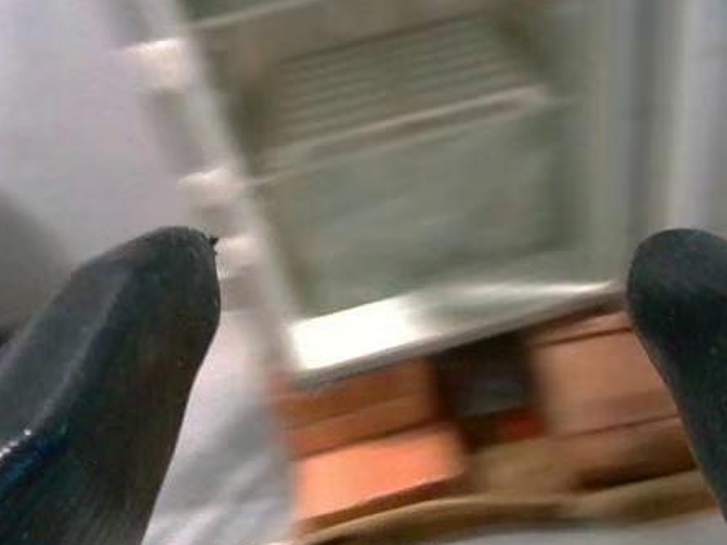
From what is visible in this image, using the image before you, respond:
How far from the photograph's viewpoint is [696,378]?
84 millimetres

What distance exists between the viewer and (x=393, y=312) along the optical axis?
2.796 feet

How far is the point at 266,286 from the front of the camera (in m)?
0.734

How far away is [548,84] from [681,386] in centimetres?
71.2

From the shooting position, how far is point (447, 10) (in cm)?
87.8

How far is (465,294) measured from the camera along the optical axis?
0.853 meters

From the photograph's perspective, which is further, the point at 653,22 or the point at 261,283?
the point at 261,283

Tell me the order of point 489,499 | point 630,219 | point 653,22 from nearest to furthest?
1. point 653,22
2. point 630,219
3. point 489,499

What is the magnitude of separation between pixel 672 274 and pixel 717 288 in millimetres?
11

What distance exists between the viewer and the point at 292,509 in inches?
37.19

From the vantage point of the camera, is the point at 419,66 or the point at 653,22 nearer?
the point at 653,22

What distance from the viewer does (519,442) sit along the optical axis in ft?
3.134

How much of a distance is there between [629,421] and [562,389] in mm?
93

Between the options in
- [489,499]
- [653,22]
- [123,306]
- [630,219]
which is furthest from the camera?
[489,499]

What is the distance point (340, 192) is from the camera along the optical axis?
769mm

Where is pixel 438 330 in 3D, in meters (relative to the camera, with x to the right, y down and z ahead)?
(0.094, 0.072, 0.827)

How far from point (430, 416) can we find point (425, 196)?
320 mm

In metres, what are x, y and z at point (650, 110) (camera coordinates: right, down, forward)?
(0.271, -0.152, 0.604)

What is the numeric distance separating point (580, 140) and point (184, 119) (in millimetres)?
461

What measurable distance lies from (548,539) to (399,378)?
27.9 cm

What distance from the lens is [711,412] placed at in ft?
0.266

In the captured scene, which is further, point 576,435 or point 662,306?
point 576,435

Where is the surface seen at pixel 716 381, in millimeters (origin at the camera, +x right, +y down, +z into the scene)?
(42, 13, 79)
